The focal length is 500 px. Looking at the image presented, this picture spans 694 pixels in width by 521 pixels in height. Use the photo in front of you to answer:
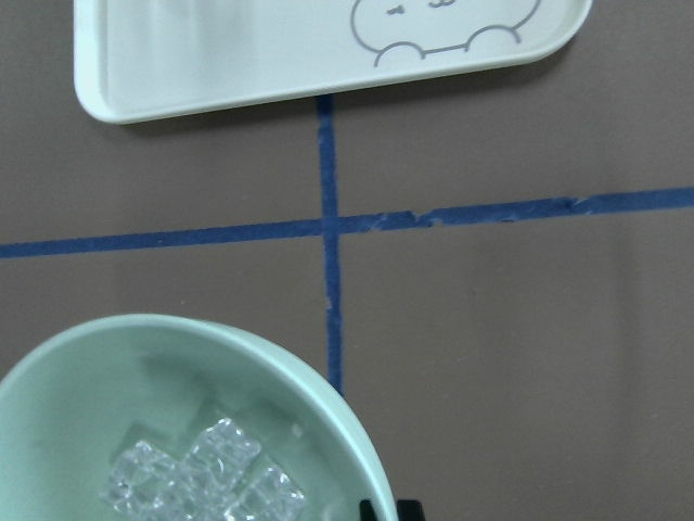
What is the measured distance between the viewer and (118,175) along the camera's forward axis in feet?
1.09

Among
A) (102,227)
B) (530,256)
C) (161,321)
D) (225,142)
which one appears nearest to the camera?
(161,321)

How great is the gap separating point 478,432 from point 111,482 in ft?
0.59

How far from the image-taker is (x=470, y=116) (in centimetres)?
27.5

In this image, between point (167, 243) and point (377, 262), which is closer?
point (377, 262)

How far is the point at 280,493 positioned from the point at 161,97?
0.25m

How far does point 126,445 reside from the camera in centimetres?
19.0

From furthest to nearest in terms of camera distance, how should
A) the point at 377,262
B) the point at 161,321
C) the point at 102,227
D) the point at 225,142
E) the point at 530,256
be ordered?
the point at 102,227, the point at 225,142, the point at 377,262, the point at 530,256, the point at 161,321

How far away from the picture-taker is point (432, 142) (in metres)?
0.28

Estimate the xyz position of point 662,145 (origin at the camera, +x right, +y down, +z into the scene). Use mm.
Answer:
(157, -56, 250)

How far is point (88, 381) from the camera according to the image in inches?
7.20

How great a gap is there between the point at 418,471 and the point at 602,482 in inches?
3.69

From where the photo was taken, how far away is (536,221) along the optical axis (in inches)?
10.43

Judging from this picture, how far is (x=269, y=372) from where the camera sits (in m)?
0.18

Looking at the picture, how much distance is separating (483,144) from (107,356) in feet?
0.68

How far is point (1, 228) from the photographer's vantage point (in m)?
0.36

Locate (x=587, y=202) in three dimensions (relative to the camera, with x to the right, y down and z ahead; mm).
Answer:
(123, -29, 259)

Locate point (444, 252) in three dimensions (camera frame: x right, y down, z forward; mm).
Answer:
(53, -4, 277)

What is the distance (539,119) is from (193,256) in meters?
0.22

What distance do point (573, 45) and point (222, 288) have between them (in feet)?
0.79

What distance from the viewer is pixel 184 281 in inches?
12.55

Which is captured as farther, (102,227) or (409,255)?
(102,227)

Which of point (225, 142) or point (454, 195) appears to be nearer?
point (454, 195)
